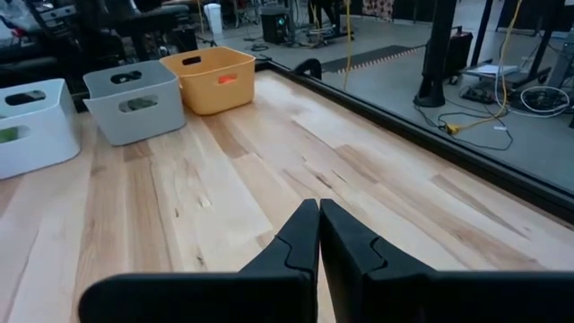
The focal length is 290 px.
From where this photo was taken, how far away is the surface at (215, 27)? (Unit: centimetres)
approx. 554.0 centimetres

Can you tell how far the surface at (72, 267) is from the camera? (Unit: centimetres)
approx. 26.0 centimetres

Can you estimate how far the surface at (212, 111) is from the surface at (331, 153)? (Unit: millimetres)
approx. 254 millimetres

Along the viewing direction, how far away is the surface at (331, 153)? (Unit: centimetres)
approx. 38.6 centimetres

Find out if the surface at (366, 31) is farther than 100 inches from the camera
yes

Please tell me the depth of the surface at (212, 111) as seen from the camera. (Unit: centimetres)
approx. 52.5 centimetres

